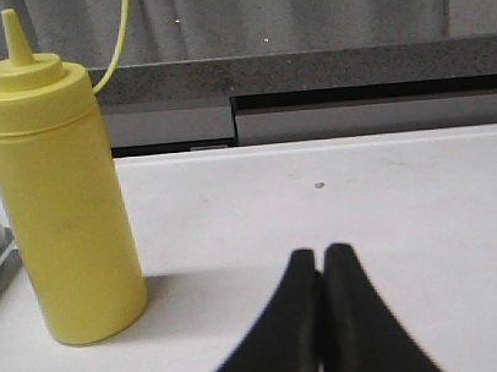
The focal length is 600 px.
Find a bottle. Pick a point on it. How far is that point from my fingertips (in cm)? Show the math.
Where the fingertips would meet: pixel (336, 293), depth ≈ 11.7 cm
Bottle: pixel (34, 108), depth ≈ 30.8 cm
Forward = object depth − fingertip depth = 30.8 − 11.7 = 19.1 cm
Right of the fingertips ≈ -14.8 cm
Down from the fingertips ≈ -4.2 cm
Distance = √(forward² + right² + down²) = √(19.1² + (-14.8)² + (-4.2)²) = 24.5 cm
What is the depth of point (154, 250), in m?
0.459
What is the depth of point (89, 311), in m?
0.362
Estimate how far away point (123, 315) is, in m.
0.375
